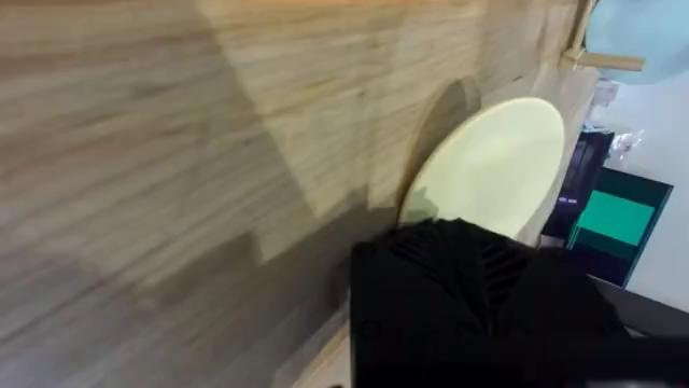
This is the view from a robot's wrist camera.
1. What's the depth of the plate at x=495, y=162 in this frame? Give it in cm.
Looks like 20.0 centimetres.
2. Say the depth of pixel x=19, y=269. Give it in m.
It's 0.066 metres away.
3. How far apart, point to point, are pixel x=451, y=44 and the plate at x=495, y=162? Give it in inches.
2.5 inches
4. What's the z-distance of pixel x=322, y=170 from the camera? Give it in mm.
The camera is 128 millimetres from pixel x=322, y=170.
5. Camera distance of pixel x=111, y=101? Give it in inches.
2.7 inches from the camera.
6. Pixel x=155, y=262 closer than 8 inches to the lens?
Yes
